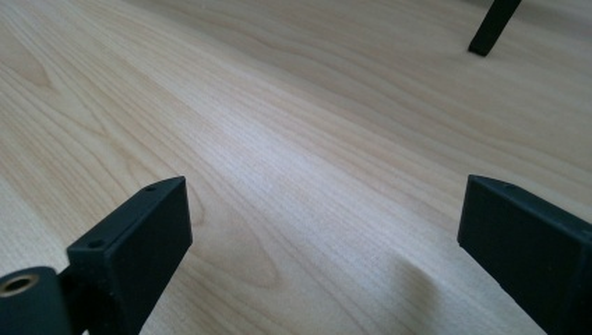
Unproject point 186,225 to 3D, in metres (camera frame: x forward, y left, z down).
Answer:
(0.085, 0.031, 0.016)

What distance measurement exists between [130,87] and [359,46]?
0.479ft

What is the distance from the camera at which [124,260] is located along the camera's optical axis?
59mm

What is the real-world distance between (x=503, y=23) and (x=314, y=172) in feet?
0.55

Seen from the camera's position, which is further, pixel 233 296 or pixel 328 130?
pixel 328 130

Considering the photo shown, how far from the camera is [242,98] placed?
0.17 meters

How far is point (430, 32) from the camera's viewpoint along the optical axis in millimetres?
229

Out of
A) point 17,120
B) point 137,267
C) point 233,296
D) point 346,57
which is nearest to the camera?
point 137,267

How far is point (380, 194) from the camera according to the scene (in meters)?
0.14

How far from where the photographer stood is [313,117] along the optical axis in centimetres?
16.1

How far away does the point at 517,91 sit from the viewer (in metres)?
0.19

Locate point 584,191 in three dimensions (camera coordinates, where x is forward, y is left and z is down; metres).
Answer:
(0.145, -0.139, 0.012)

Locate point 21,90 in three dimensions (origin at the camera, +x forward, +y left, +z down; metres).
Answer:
(0.156, 0.142, -0.040)

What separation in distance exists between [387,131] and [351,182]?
0.134 feet

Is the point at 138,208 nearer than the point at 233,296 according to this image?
Yes

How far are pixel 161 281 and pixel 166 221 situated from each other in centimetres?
1.4

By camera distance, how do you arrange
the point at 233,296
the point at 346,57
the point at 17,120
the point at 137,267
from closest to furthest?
the point at 137,267, the point at 233,296, the point at 17,120, the point at 346,57

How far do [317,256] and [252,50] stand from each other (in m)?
0.14

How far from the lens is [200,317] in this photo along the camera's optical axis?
99mm

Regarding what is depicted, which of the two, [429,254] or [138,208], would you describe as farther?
[429,254]

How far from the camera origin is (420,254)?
119 millimetres

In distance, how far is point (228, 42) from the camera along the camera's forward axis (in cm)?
19.8

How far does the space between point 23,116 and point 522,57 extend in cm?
30.9
